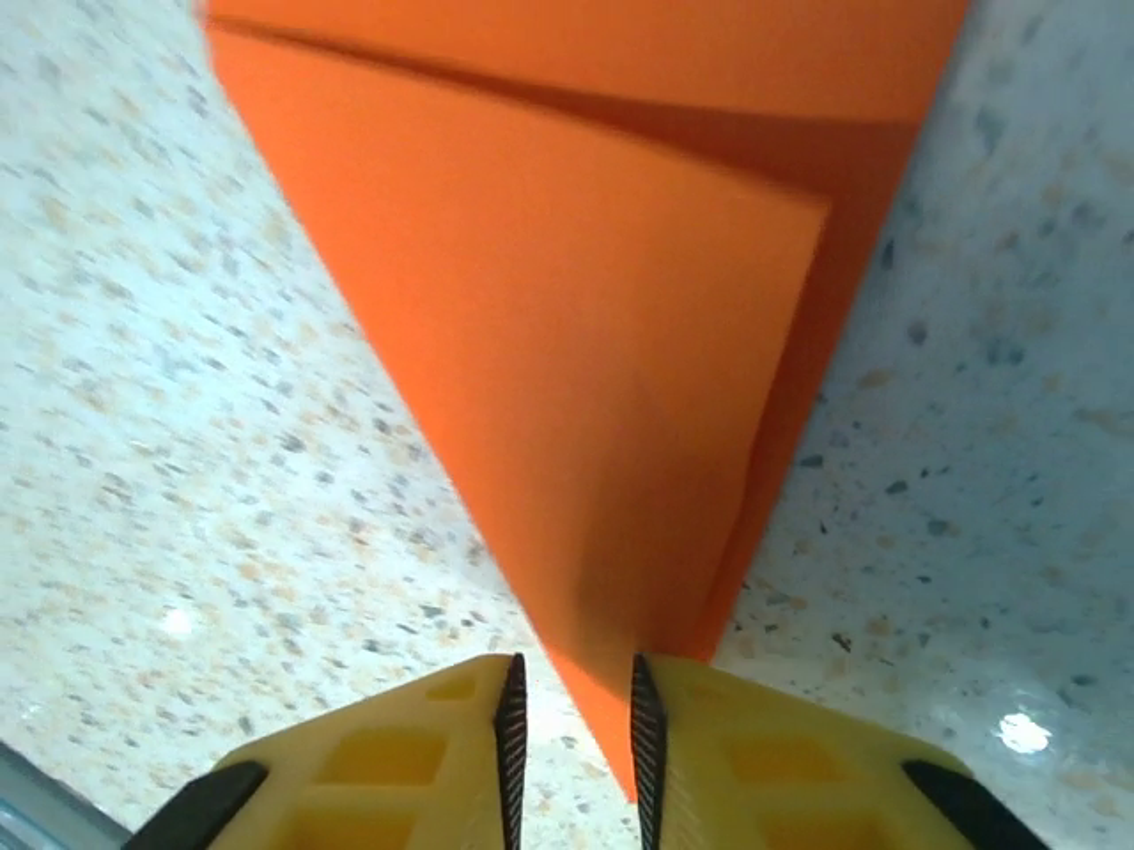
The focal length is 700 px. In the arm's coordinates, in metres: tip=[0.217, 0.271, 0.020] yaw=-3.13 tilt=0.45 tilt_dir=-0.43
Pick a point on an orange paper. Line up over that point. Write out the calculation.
Orange paper: pixel (592, 220)
Going straight down, the gripper lands at: (608, 648)
Error right in the picture ≈ -0.001 m
Error up in the picture ≈ 0.060 m
Picture right, in the arm's axes = (cos(yaw), sin(yaw)) = (cos(-3.13), sin(-3.13)) = (-1.000, -0.012)
Picture up, in the arm's axes = (-sin(yaw), cos(yaw)) = (0.012, -1.000)
Move = error right · picture right + error up · picture up = -0.001 · (-1.000, -0.012) + 0.060 · (0.012, -1.000) = (0.002, -0.060) m
Goal = tip + move = (0.217, 0.271) + (0.002, -0.060) = (0.219, 0.211) m
Length of the move = √(0.002² + (-0.060)²) = 0.060 m
Already lined up (within 0.02 m)? 0.060 ≥ 0.02, so no
